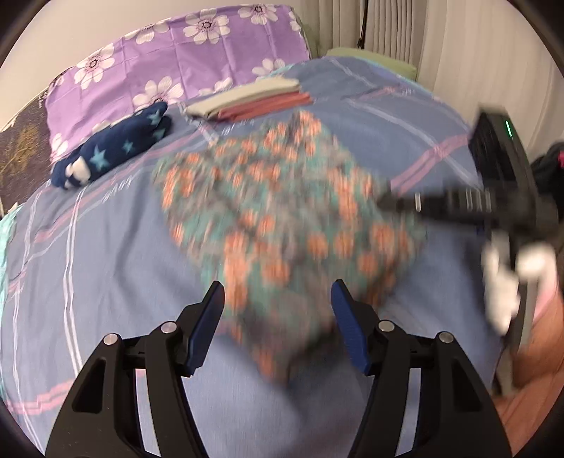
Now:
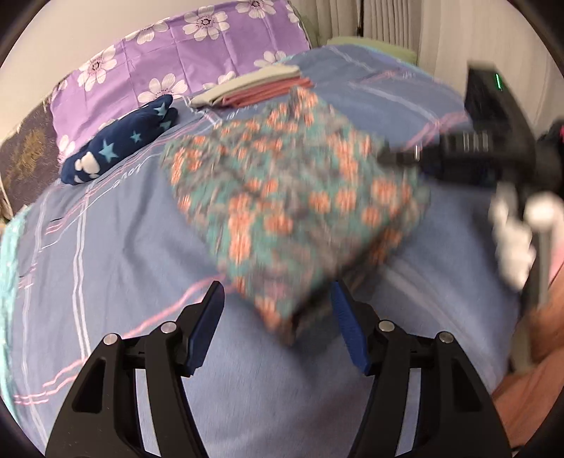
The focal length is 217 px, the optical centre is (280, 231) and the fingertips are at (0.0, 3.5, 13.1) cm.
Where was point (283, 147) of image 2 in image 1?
[280, 176]
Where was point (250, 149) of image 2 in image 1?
[246, 176]
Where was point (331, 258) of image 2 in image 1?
[327, 310]
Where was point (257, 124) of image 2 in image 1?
[254, 145]
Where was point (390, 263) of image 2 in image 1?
[383, 304]
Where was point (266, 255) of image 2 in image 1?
[262, 306]
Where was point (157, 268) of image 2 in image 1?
[150, 295]
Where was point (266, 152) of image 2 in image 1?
[263, 182]
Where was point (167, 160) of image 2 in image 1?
[159, 178]
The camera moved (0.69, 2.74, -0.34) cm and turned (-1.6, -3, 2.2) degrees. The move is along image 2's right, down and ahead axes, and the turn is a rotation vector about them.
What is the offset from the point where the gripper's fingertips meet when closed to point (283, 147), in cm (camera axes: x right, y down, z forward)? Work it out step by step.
Match in image 1: (280, 176)
Lens distortion: too large to triangulate
Depth by eye ≈ 23.6 cm
Right of the camera ≈ 0.3 cm
Down from the camera ≈ -9.6 cm
Offset = (right, down, depth) - fingertips = (0.3, -9.6, 23.6) - (0.0, 3.5, 13.1) = (0.3, -13.1, 10.5) cm
Between the fingers? no
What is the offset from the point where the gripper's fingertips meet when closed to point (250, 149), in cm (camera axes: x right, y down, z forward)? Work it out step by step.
Match in image 1: (246, 176)
Lens distortion: too large to triangulate
Depth by eye ≈ 25.0 cm
Right of the camera ≈ -3.6 cm
Down from the camera ≈ -9.9 cm
Offset = (right, down, depth) - fingertips = (-3.6, -9.9, 25.0) - (0.0, 3.5, 13.1) = (-3.6, -13.4, 11.9) cm
Between the fingers? no
